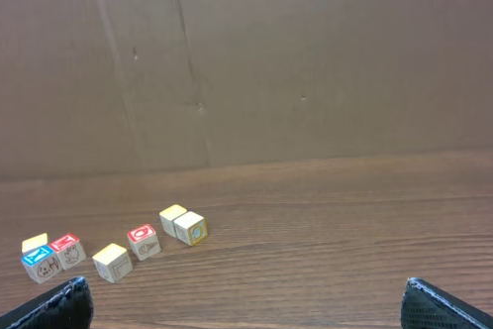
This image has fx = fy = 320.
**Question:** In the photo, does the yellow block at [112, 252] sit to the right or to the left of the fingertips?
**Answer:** left

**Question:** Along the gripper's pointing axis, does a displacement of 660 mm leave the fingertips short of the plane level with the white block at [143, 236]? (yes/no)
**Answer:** No

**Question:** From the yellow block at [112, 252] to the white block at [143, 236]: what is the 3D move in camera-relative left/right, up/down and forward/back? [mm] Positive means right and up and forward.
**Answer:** (30, 15, 23)

